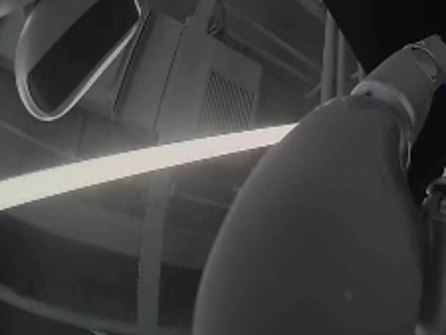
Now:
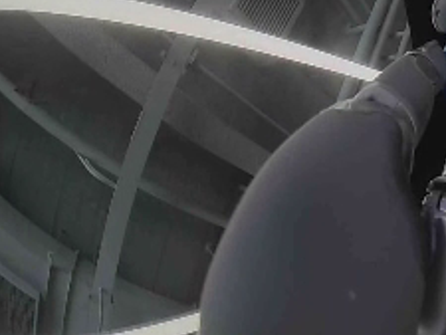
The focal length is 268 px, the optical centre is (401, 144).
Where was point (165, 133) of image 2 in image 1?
[168, 273]
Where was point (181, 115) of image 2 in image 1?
[179, 250]
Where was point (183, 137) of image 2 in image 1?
[187, 269]
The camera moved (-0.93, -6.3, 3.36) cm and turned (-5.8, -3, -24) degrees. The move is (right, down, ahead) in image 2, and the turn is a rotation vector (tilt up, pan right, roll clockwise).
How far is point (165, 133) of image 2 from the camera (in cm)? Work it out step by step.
Same point in image 1: (168, 273)
Lens distortion: too large to triangulate
Depth ≈ 152.9 cm
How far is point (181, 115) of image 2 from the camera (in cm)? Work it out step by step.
Same point in image 1: (179, 250)
Lens distortion: too large to triangulate
Depth ≈ 159.8 cm
